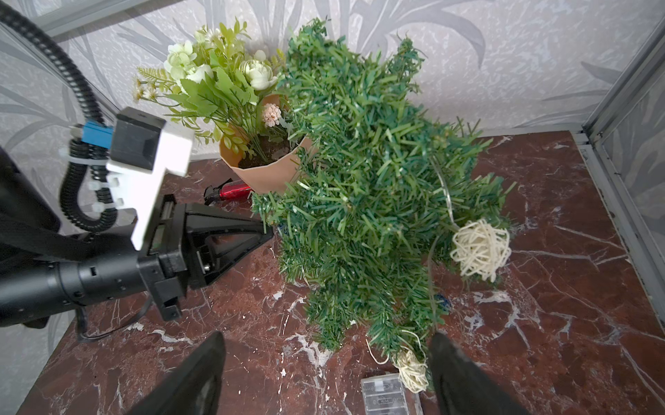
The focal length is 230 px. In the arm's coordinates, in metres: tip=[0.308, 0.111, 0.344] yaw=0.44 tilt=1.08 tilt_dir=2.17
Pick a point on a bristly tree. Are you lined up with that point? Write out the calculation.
Bristly tree: at (361, 218)
Where the gripper would land if it went straight down: (387, 369)
Offset right in the picture ≈ 0.013 m (measured parallel to the ground, though from here the point appears left of the landing spot)
Offset up in the picture ≈ 0.075 m
Picture right, in the arm's axes = (cos(yaw), sin(yaw)) = (cos(0.44), sin(0.44)) = (0.905, 0.426)
Picture up, in the arm's axes = (-sin(yaw), cos(yaw)) = (-0.426, 0.905)
Move = offset right × picture right + offset up × picture up = 0.013 × (0.905, 0.426) + 0.075 × (-0.426, 0.905) = (-0.020, 0.073) m
Target = tip + move = (0.308, 0.111) + (-0.020, 0.073) = (0.288, 0.184) m
Distance to move = √((-0.020)² + 0.073²) = 0.076 m
Lined up (within 0.02 m)? 0.076 ≥ 0.02, so no
